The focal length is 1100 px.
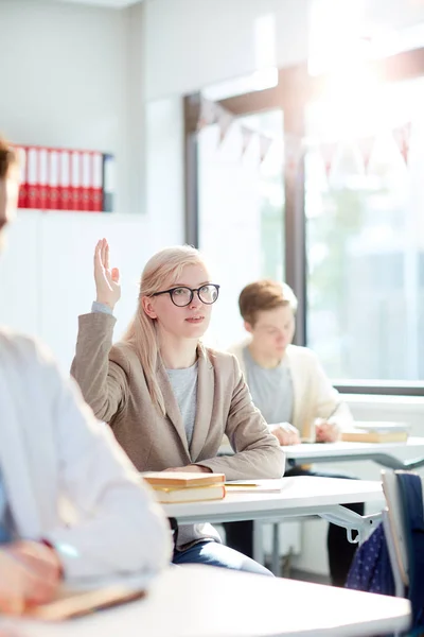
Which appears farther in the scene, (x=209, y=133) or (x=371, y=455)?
(x=209, y=133)

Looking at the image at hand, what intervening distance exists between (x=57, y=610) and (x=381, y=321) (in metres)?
4.25

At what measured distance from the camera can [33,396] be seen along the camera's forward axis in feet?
5.05

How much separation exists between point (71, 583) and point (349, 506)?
305 centimetres

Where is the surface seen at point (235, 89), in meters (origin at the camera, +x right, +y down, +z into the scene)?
(0.13, -1.22, 5.88)

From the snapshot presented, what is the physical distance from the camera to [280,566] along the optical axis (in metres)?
5.29

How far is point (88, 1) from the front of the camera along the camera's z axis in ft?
18.9

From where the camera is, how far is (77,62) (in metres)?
5.94

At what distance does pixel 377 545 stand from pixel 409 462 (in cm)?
211

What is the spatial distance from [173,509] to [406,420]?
2.69 m

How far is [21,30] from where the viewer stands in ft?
18.9

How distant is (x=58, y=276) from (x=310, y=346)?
52.1 inches

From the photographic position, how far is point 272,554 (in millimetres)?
4953

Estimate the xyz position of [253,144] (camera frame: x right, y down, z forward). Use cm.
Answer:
(22, -92, 581)

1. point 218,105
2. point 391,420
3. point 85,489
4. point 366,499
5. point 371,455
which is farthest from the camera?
point 218,105

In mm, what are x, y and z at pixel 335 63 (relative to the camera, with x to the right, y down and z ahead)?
(586, -1209, 5203)

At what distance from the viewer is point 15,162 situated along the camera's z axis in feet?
4.98

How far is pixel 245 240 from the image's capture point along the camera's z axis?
6.12 m

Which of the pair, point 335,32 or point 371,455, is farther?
point 335,32

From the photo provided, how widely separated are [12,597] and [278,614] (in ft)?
1.17

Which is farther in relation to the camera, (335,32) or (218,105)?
(218,105)

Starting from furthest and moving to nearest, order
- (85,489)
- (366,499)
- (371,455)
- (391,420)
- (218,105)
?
(218,105), (391,420), (371,455), (366,499), (85,489)

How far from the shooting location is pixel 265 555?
5492 mm
